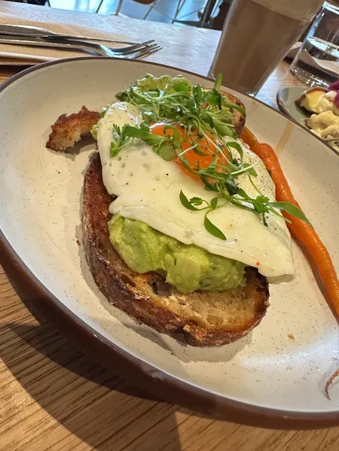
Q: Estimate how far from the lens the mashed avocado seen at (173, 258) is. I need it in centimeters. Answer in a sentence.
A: The mashed avocado seen at (173, 258) appears at a camera distance of 29.8cm.
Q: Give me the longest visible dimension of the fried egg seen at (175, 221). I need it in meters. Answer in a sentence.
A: Based on the photo, the length of the fried egg seen at (175, 221) is estimated at 0.121m.
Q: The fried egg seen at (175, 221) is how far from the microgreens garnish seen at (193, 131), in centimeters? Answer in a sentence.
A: Measured point to point, the microgreens garnish seen at (193, 131) and the fried egg seen at (175, 221) are 6.7cm apart.
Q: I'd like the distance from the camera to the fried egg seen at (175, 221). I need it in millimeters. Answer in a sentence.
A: Looking through the camera, the fried egg seen at (175, 221) is about 306mm away.
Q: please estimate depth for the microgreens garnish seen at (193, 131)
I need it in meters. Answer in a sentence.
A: In this image, the depth of the microgreens garnish seen at (193, 131) is roughly 0.346m.
